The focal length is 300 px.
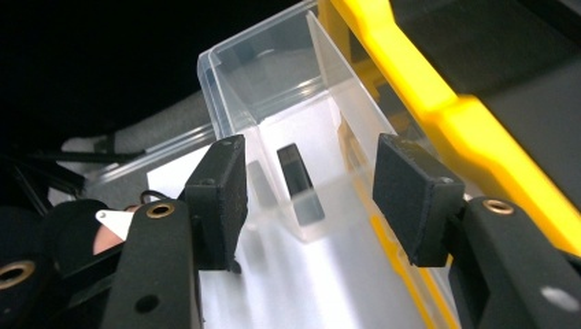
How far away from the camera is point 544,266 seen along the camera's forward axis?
0.184ft

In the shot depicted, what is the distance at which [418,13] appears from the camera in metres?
0.141

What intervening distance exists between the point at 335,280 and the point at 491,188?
1.010 ft

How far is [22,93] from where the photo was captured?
43.38 inches

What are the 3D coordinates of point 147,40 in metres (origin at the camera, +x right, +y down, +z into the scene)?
(-0.513, -0.452, 1.068)

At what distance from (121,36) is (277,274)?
103.0 centimetres

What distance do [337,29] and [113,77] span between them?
3.999ft

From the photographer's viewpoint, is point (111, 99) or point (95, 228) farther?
point (111, 99)

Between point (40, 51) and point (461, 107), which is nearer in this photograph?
point (461, 107)

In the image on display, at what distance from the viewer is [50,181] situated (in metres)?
1.301

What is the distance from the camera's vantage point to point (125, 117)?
1355 millimetres

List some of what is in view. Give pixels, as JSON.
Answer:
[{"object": "small black block", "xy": [299, 183]}]

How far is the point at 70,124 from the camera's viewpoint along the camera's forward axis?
130.4cm

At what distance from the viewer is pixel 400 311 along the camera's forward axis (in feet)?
1.143

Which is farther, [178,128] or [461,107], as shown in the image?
[178,128]

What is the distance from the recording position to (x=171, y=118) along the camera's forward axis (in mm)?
1440

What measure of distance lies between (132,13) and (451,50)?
1119 millimetres

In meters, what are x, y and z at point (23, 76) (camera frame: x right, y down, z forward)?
(-0.935, -0.315, 1.041)
